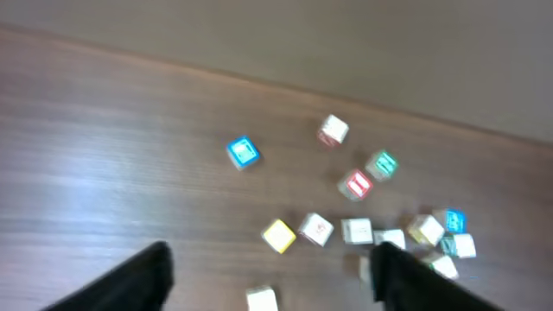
**Question:** Where should a text box go to avoid covering the green-faced cube seen at 381,167, left or right?
1. left
2. right
**Answer:** 1.

**Question:** Scanning the image from left to right, is the green-faced cube seen at 381,167 passed before the yellowish cube seen at 279,237?
1. no
2. yes
**Answer:** 1.

**Question:** If you trim the photo inward from its left edge, which gets cut off first, the cream cube seen at 425,229 or the yellowish cube seen at 279,237?
1. the cream cube
2. the yellowish cube
**Answer:** 2.

**Question:** If the gripper's lateral error is its position minus the cream cube seen at 425,229's, with rightward positive in the camera view, is that error negative or positive?
1. negative
2. positive
**Answer:** 1.

